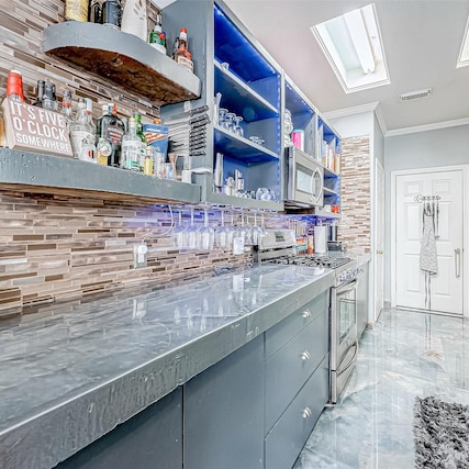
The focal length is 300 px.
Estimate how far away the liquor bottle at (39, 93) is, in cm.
102.2
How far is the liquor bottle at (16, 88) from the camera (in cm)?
92.5
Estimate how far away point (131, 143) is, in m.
1.154
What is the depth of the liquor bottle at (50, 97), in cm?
100.7
